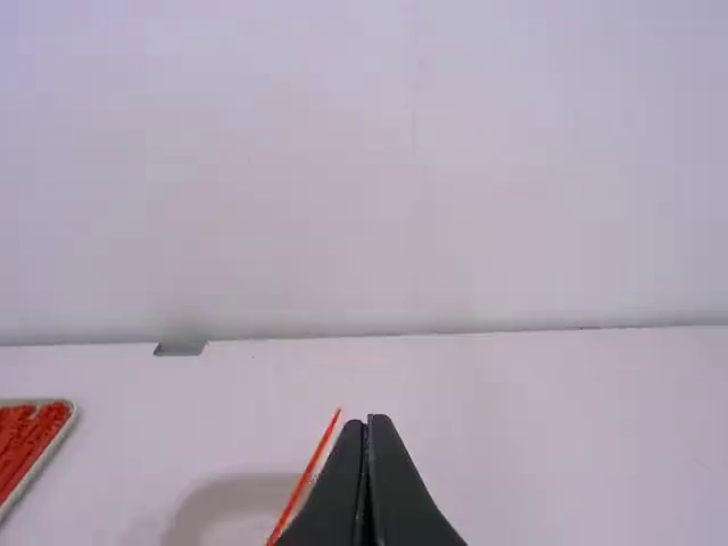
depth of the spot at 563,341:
24.2 inches.
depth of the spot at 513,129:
20.6 inches.
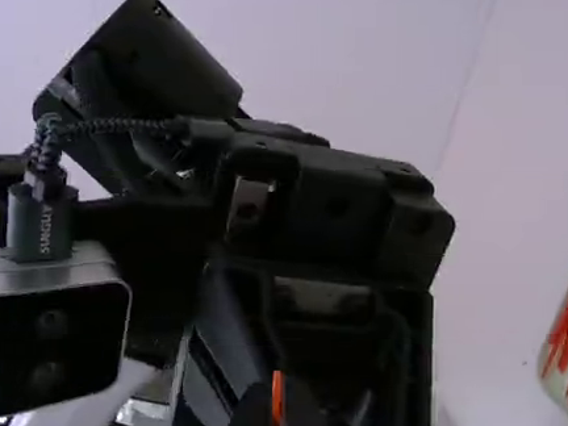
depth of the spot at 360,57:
32.9 inches.
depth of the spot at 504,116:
28.6 inches.
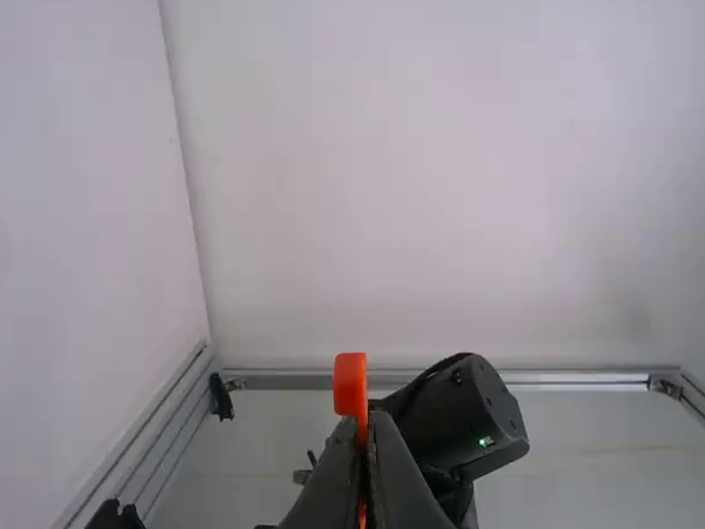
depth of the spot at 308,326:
39.2 inches.
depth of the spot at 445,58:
32.3 inches.
